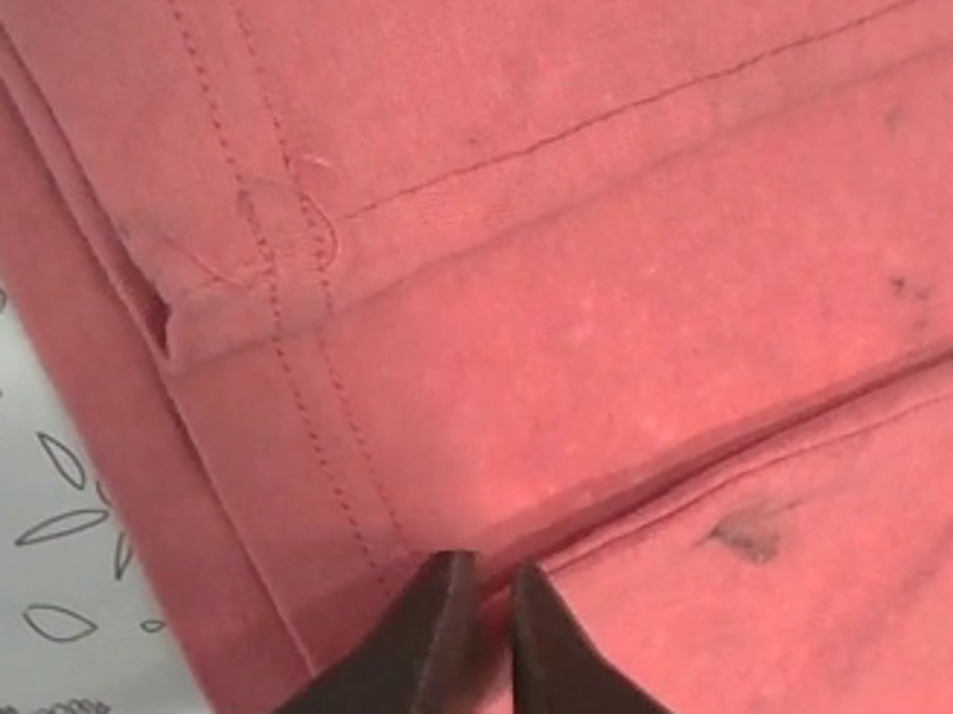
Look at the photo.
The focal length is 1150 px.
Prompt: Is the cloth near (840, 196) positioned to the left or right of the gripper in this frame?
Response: right

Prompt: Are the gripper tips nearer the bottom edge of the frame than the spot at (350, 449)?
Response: yes

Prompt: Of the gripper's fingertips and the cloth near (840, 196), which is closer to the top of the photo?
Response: the cloth near (840, 196)

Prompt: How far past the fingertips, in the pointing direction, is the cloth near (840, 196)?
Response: 4.8 centimeters

